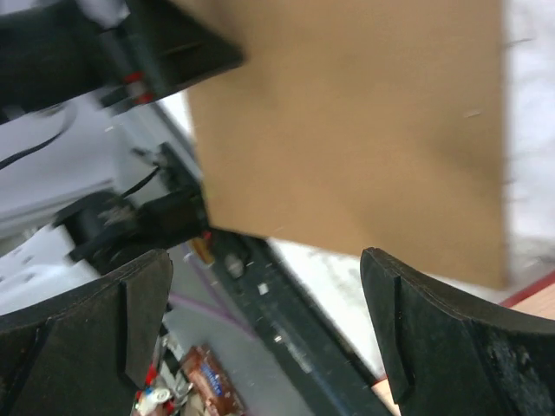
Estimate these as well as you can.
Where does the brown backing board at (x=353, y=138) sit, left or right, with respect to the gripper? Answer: Right.
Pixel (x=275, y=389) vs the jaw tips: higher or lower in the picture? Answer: Lower.
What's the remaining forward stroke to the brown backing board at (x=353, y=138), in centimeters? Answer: 10.3 cm.
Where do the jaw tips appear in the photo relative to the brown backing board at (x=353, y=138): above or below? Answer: Below.
